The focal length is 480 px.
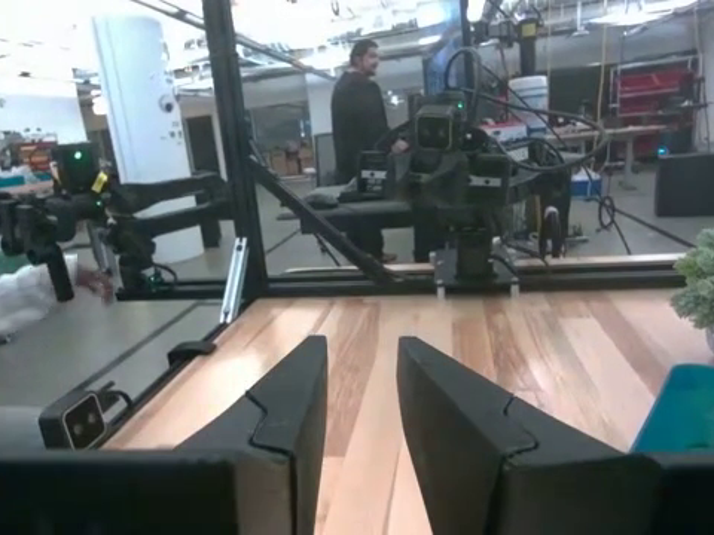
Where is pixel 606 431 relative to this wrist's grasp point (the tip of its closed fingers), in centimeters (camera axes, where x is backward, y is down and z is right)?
(-30.2, 11.6, 20.2)

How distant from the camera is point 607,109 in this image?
3764 millimetres

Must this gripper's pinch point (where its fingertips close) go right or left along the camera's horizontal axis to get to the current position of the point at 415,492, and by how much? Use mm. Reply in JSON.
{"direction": "right", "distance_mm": 41}

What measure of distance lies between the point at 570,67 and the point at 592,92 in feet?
0.827

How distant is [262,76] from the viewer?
412.5 centimetres

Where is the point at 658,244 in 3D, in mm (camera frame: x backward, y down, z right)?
(-3240, -146, 1911)

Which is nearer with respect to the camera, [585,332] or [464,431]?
[464,431]

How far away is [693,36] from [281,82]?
3.064 metres

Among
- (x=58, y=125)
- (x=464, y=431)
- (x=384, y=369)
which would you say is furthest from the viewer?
(x=58, y=125)

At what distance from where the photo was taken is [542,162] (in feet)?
2.792

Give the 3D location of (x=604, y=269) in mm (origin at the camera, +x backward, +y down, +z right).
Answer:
(-760, 4, 371)

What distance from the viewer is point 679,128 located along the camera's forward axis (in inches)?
147.59

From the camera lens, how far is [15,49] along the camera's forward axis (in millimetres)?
3787

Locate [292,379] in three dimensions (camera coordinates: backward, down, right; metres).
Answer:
(-0.081, 0.019, -0.011)

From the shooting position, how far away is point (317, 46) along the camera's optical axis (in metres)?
4.068

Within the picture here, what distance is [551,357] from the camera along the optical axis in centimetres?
54.1

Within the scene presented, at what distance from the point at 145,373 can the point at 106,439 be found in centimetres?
14.7

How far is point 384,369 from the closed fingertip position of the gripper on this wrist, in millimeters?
446

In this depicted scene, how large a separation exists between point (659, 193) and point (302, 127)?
2841 millimetres

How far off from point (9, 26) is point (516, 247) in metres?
4.695

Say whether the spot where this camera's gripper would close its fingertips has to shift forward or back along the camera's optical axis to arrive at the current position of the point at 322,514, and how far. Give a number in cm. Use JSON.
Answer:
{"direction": "forward", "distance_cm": 23.0}

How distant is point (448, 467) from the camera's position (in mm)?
77

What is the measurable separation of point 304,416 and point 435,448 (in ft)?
0.090

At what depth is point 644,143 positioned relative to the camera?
3.789 meters

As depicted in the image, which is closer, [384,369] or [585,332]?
[384,369]

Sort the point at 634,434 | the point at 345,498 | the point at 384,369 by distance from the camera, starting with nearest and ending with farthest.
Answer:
1. the point at 345,498
2. the point at 634,434
3. the point at 384,369

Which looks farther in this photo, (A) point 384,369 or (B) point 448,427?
(A) point 384,369
